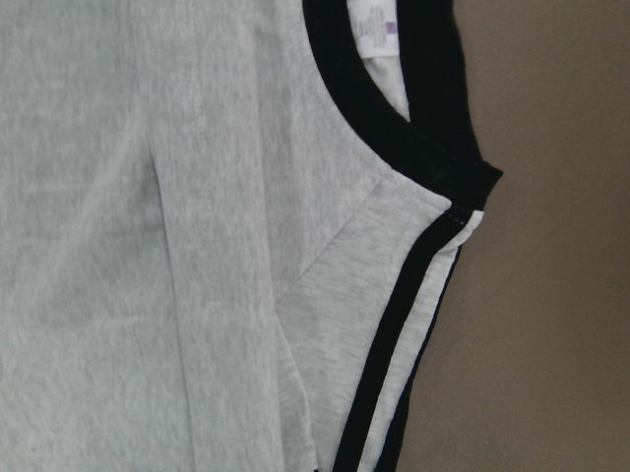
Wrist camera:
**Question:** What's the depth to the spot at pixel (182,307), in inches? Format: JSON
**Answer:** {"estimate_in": 8.3}

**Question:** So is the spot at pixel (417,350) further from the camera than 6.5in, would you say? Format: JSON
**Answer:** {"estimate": true}

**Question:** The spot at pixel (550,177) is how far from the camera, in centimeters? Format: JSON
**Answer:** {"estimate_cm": 21.8}

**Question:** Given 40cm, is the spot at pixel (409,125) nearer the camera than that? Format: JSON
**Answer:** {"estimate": true}

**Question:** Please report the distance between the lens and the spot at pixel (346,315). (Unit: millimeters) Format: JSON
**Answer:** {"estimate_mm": 215}

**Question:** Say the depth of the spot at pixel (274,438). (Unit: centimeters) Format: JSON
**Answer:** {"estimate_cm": 21.2}

